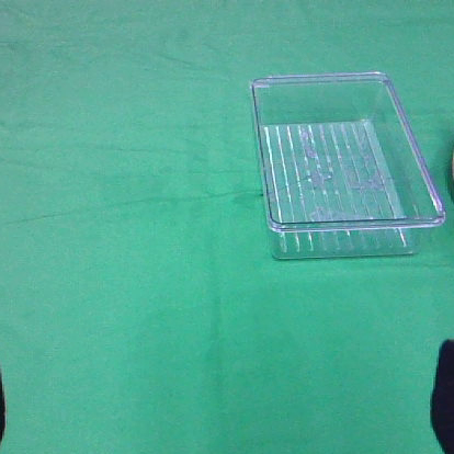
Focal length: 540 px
Q: How far must I push the gripper forward so the fingertips line up with the green cloth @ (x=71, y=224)? Answer in a sentence.
A: The green cloth lies ahead of the gripper tips, along the gripper axis, by 0.346m.
Q: how far is the green cloth off the gripper centerline, left or right? Answer in a sentence.
A: The side offset from the fingertips to the green cloth works out to 0.122m to the left.
